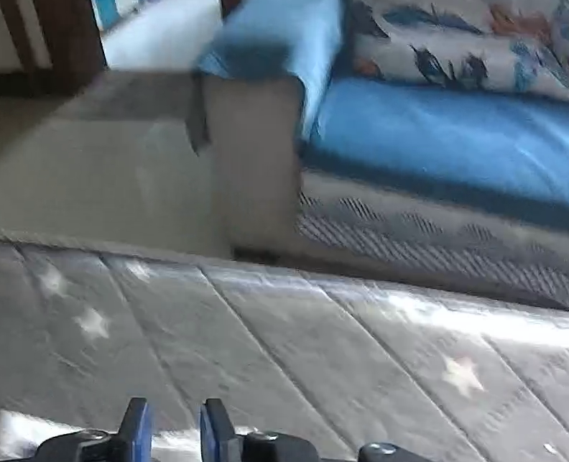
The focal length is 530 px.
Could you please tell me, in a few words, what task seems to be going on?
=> Unclear; gripper over a quilted surface
Of the spot at [394, 49] and the blue sofa at [495, 143], which lies nearer to the camera?
=> The blue sofa at [495, 143].
From the camera, how far is the mattress at [244, 343]? Report lengths in centimeters.
=> 30 cm.
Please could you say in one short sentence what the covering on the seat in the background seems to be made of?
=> It seems to be made of fabric.
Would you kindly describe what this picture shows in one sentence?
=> A dark gripper is at the bottom edge over a grey quilted surface with pale stars, and a sofa with blue covers and a patterned cushion stands behind it on a tiled floor.
What's the range from the camera to the spot at [353, 30]? Report lengths in centimeters.
=> 135 cm.
